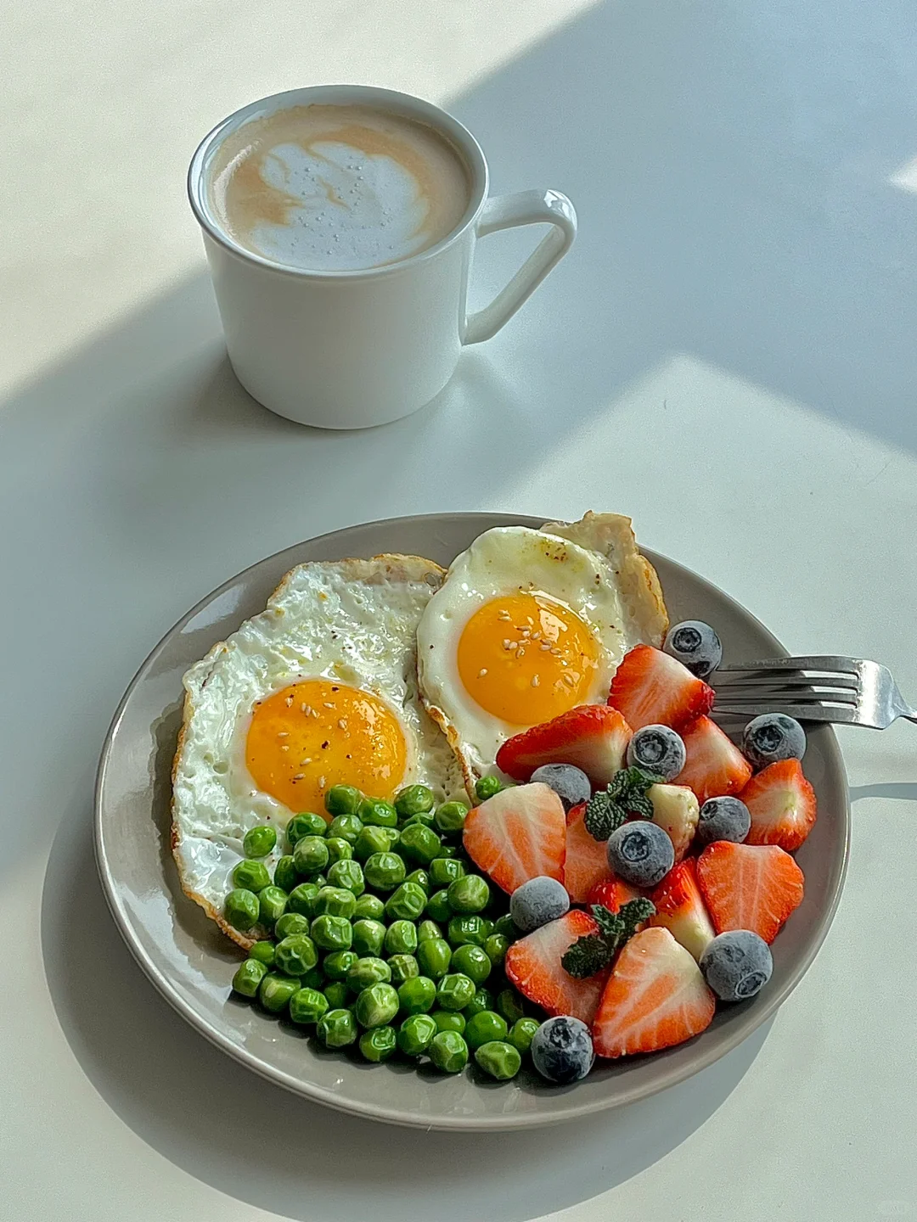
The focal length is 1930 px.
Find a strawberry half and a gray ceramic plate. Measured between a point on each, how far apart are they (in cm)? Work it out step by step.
Strawberry half: pixel (652, 997), depth ≈ 47.9 cm
Gray ceramic plate: pixel (211, 953), depth ≈ 50.1 cm
Gap across the image ≈ 11.2 cm
Depth gap = 50.1 − 47.9 = 2.2 cm
Total distance = √(gap across the image² + depth gap²) = √(11.2² + 2.2²) = 11.4 cm
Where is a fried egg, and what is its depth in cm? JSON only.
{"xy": [305, 714], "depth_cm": 54.7}
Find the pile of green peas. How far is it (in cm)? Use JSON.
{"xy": [383, 933], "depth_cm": 50.5}
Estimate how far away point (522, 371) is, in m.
0.674
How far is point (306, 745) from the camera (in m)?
0.542
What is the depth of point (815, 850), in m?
0.516
